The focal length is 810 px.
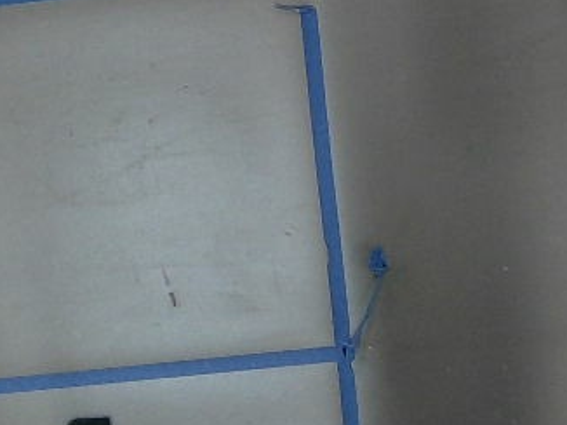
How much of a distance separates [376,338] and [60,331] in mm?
198

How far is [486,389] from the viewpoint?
50.7 cm

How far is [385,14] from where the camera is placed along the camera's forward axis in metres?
0.467

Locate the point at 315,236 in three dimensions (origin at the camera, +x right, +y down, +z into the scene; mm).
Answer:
(20, 14, 496)

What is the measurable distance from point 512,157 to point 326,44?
13.0 centimetres

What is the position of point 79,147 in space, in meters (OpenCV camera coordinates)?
(-0.125, -0.040, 0.495)

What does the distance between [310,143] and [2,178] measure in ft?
0.627

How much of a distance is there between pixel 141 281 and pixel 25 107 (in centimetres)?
12.8

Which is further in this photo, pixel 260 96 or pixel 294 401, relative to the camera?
pixel 294 401

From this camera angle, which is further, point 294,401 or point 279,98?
point 294,401

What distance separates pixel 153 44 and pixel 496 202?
0.227 m

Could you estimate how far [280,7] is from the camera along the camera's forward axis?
1.543ft

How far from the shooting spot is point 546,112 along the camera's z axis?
471mm

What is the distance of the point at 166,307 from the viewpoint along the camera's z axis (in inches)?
20.11

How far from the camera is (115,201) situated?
0.500 metres

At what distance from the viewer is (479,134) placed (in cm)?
47.7

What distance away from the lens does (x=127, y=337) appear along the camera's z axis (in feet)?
1.694

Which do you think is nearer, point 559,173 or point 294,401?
point 559,173

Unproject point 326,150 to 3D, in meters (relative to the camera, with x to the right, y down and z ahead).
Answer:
(0.026, -0.037, 0.485)

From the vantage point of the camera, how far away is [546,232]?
486 mm

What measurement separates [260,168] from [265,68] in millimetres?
60
